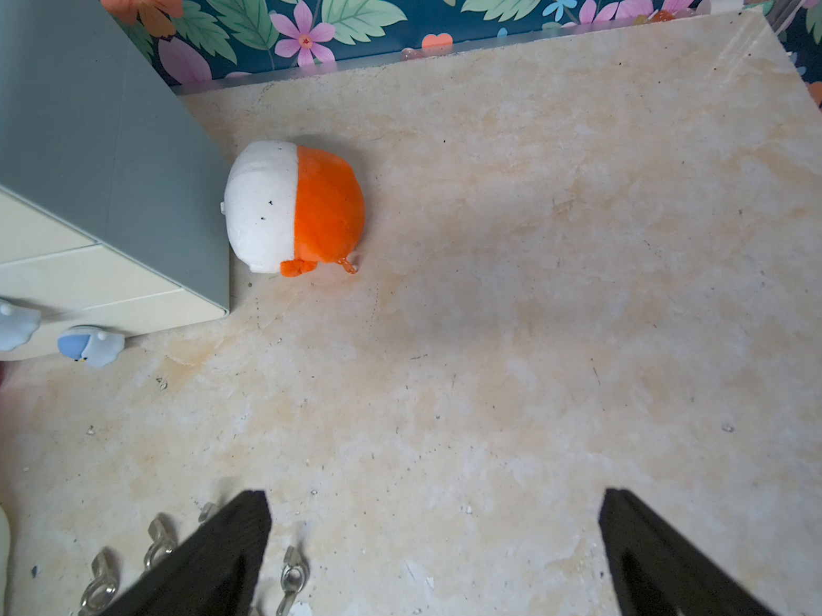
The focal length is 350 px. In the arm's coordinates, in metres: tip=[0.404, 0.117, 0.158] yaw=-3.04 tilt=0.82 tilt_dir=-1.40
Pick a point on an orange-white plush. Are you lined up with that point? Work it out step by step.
Orange-white plush: at (294, 207)
Going straight down, the gripper lands at: (436, 477)
Error right in the image ≈ -0.090 m
Error up in the image ≈ 0.153 m
Image right, in the arm's axes = (cos(yaw), sin(yaw)) = (cos(-3.04), sin(-3.04)) = (-0.995, -0.101)
Image up, in the arm's axes = (-sin(yaw), cos(yaw)) = (0.101, -0.995)
Move = error right × image right + error up × image up = -0.090 × (-0.995, -0.101) + 0.153 × (0.101, -0.995) = (0.105, -0.143) m
New position = tip + move = (0.404, 0.117) + (0.105, -0.143) = (0.509, -0.026) m
Distance to move = √(0.105² + (-0.143)²) = 0.177 m
Lined up (within 0.02 m)? 0.177 ≥ 0.02, so no
